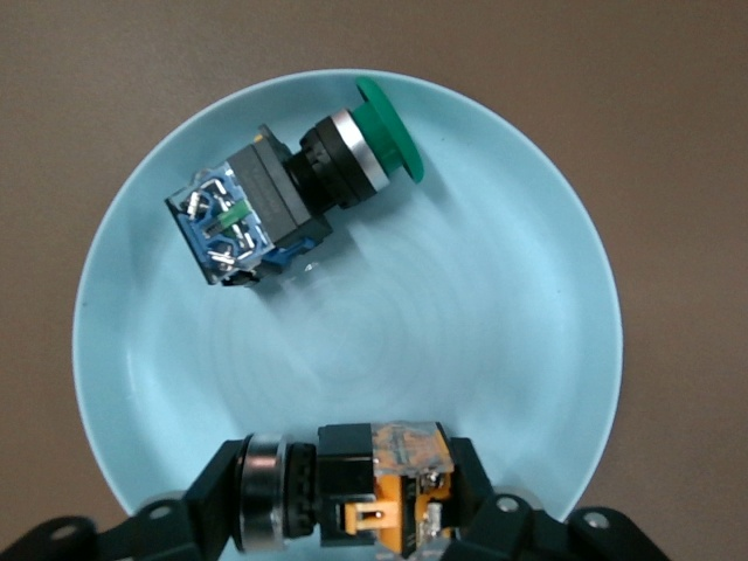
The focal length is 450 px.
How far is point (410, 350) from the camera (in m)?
0.16
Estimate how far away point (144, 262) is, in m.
0.17
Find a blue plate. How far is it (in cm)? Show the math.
Position in the image: (456, 303)
Edges: (80, 288), (617, 296)
Apparent size = √((617 − 80)² + (296 − 288)²) = 537 px
Actual size ≈ 18.1 cm
Depth = focal length × actual size / apparent size = 450 × 18.1 / 537 = 15.2 cm
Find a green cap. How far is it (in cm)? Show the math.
Position in the image: (378, 119)
Edges: (356, 84), (409, 175)
Apparent size = √((409 − 356)² + (175 − 84)²) = 105 px
Actual size ≈ 3.5 cm
Depth = focal length × actual size / apparent size = 450 × 3.5 / 105 = 15.0 cm
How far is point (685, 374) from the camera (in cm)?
15.8
